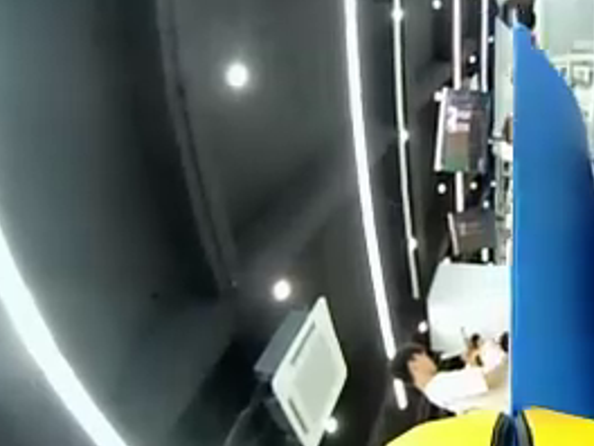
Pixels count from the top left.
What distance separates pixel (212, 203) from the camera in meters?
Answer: The distance from the camera to pixel (212, 203) is 3.10 m.
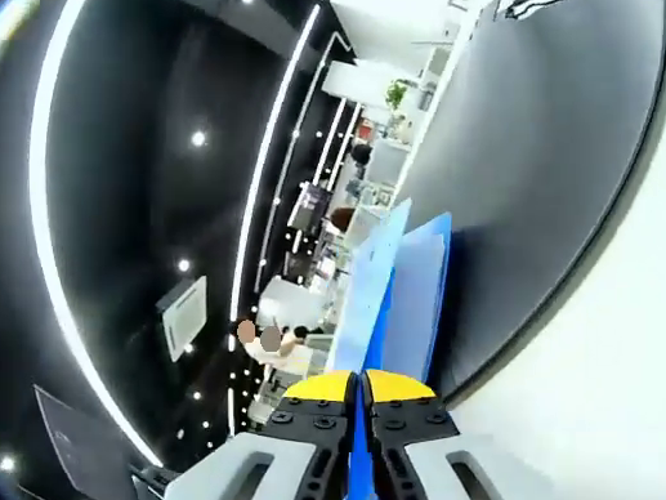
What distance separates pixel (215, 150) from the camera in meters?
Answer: The distance from the camera to pixel (215, 150) is 3.08 m.
